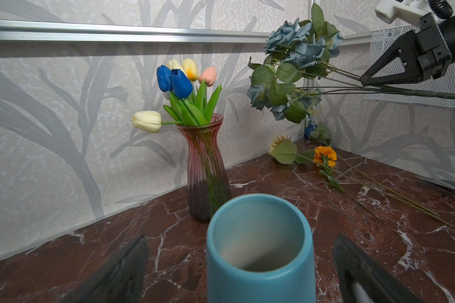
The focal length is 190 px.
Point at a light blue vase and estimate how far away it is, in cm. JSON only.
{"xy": [249, 222], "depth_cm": 16.3}
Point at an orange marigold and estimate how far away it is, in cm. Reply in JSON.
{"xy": [327, 151], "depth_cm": 61.7}
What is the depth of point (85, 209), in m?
0.474
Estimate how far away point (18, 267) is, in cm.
35.6
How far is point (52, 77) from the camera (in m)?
0.387
